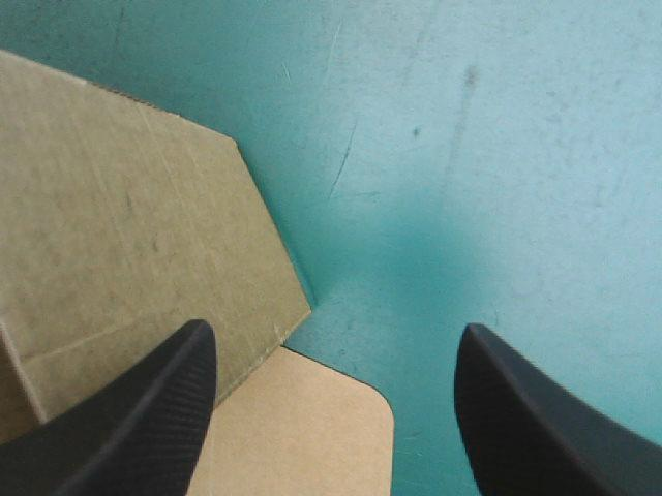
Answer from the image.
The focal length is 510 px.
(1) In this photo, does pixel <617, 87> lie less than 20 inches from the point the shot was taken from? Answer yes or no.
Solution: Yes.
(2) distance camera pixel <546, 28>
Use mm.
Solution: Depth: 249 millimeters.
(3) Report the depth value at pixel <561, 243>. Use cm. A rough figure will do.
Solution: Looks like 25 centimeters.
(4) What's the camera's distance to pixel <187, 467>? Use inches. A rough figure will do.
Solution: About 4 inches from the camera.
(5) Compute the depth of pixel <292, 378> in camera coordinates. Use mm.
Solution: Estimated at 279 millimeters.
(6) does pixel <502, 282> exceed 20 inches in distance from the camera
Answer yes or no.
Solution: No.
